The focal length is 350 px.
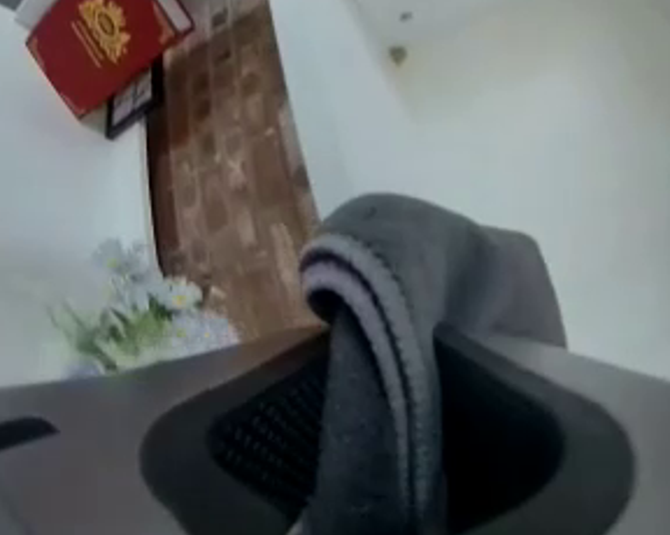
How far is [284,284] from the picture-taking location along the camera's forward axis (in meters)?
0.511

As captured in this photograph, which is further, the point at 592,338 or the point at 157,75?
the point at 157,75

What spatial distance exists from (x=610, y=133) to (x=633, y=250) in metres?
0.114

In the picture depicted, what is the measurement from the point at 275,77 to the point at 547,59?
0.408 meters

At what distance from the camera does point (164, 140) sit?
613 mm

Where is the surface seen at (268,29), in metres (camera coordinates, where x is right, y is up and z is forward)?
(-0.131, 0.395, 0.512)

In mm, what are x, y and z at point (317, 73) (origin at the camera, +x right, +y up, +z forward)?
(-9, 74, 123)

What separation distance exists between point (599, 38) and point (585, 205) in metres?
0.179

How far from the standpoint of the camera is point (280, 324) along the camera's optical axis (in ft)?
1.699

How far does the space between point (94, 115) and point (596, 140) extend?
77.5cm

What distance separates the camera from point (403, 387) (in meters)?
0.104

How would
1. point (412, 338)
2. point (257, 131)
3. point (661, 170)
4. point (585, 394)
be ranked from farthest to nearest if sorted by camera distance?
point (257, 131), point (661, 170), point (412, 338), point (585, 394)

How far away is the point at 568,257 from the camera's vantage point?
11.29 inches

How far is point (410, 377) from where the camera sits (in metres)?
0.102

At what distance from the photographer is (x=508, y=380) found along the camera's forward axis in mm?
78

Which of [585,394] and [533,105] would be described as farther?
[533,105]

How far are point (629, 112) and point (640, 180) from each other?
68mm

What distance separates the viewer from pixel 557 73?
265 millimetres

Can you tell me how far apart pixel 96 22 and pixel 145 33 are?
0.298 ft

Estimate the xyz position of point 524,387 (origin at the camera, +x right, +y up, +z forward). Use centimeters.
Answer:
(4.0, -2.9, 7.3)

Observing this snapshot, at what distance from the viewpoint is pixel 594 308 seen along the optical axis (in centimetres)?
28.1

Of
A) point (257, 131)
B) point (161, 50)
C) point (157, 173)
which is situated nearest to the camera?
point (161, 50)

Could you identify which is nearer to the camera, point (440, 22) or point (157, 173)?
point (440, 22)
